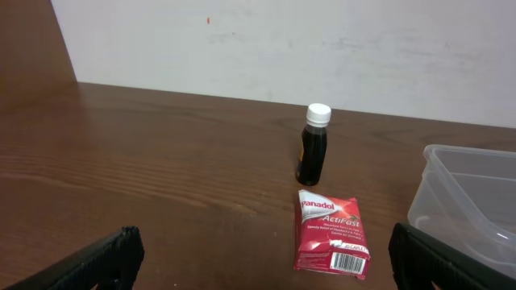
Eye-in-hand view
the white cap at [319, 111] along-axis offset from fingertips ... 23.4 centimetres
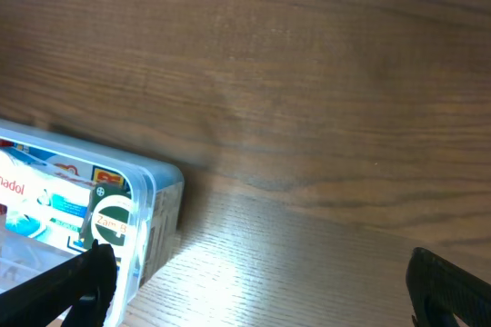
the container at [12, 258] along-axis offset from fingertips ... 17.5 centimetres
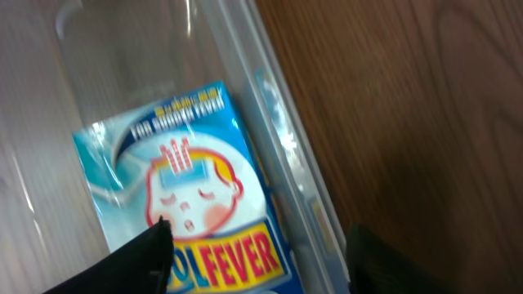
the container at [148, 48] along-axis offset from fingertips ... 14.7 centimetres
